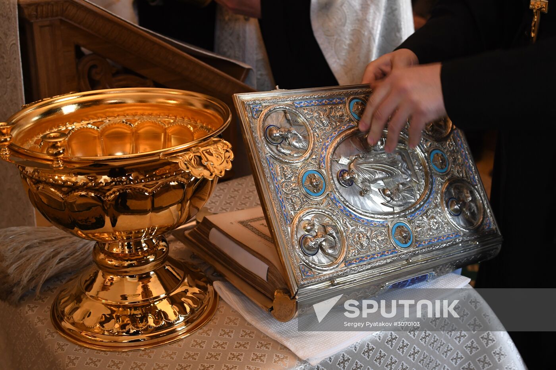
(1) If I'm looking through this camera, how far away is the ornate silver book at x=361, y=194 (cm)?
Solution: 103.6 cm.
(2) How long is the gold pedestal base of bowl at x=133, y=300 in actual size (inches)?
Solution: 8.1 in.
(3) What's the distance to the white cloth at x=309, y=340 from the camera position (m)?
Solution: 0.959 m.
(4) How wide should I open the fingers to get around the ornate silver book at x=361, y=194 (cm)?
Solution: 25.9 cm.
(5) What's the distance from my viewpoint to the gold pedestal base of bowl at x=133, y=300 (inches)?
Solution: 39.1 in.
